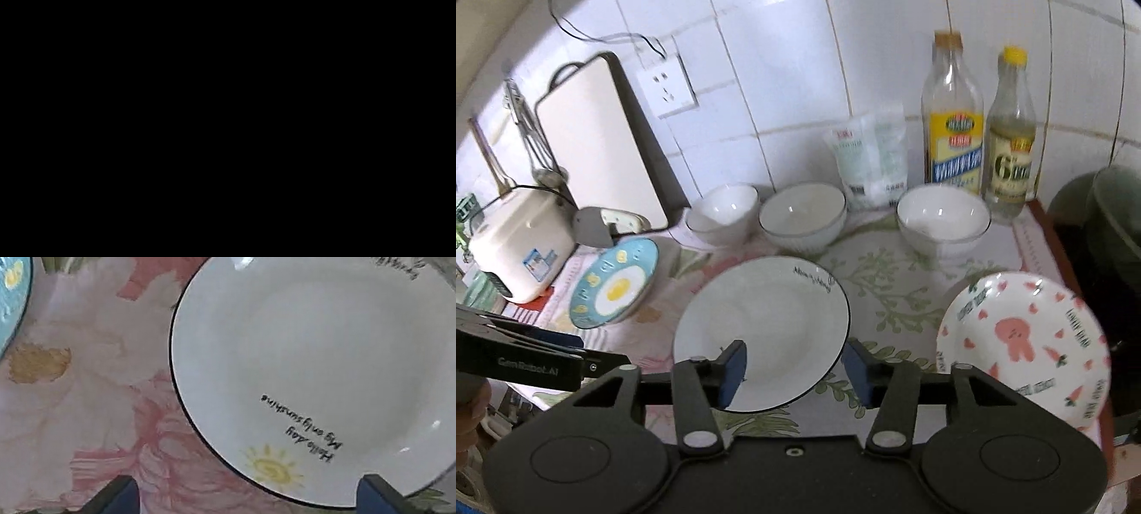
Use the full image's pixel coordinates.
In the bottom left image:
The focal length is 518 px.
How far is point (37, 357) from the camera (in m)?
0.340
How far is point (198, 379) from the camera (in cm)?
30.2
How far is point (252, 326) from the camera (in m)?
0.332
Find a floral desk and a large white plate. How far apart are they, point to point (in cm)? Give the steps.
Floral desk: pixel (100, 436), depth: about 31.8 cm
Large white plate: pixel (327, 360), depth: about 32.6 cm
Difference in the image plane: about 15.3 cm
Depth difference = 32.6 - 31.8 = 0.8 cm
Straight-line distance = sqrt(difference in the image plane^2 + depth difference^2) = sqrt(15.3^2 + 0.8^2) = 15.3 cm
